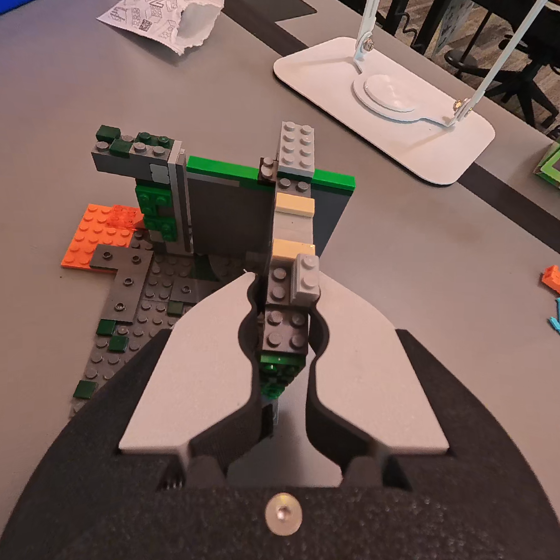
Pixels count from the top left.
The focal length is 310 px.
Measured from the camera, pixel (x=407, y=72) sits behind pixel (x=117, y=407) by 324 mm.
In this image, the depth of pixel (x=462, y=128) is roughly 349 mm.
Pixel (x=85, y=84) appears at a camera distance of 274 mm.
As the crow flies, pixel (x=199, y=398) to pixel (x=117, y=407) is 18 mm.
